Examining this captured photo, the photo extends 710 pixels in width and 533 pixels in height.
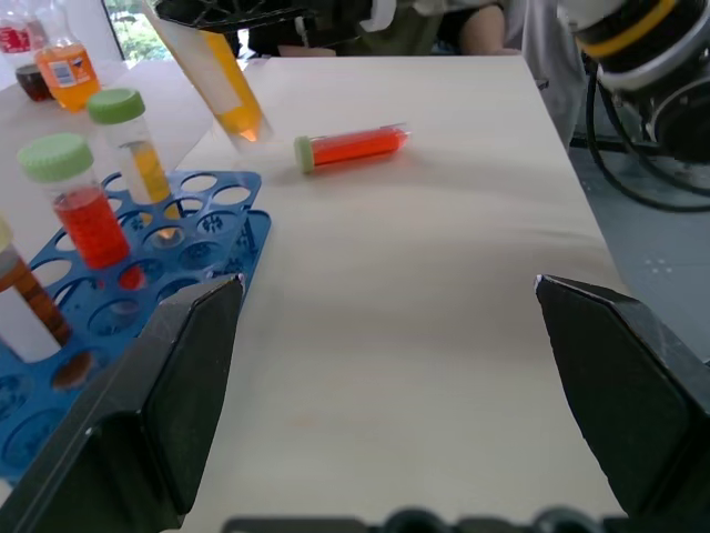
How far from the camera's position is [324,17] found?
209 millimetres

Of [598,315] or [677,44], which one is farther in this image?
[677,44]

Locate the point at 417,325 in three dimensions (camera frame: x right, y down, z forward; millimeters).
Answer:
(41, 37, 279)

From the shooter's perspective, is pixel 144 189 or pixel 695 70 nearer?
pixel 695 70

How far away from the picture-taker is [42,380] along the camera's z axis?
21.0 centimetres

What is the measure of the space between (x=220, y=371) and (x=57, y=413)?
0.169m

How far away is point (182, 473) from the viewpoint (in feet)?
0.220

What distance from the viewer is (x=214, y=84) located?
23.6cm

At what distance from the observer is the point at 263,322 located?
29.5 cm

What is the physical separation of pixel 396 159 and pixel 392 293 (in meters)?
0.189

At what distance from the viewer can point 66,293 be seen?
25.8cm

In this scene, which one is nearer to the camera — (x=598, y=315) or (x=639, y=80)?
(x=598, y=315)

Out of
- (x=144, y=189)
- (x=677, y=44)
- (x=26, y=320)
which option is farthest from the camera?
(x=144, y=189)

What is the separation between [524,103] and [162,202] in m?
0.436

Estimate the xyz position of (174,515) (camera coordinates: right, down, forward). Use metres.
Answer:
(-0.029, 0.040, 0.070)

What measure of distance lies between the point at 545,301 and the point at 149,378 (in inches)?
3.23

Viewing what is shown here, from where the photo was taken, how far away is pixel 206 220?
308 mm

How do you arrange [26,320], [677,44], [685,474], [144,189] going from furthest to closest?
1. [144,189]
2. [677,44]
3. [26,320]
4. [685,474]

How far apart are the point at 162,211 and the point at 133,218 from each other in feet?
0.071

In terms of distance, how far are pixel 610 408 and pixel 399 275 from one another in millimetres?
242

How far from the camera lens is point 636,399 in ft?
0.222

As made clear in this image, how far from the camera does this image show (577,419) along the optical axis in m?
0.084

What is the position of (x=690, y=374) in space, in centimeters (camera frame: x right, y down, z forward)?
(4.8, 1.5, 6.2)
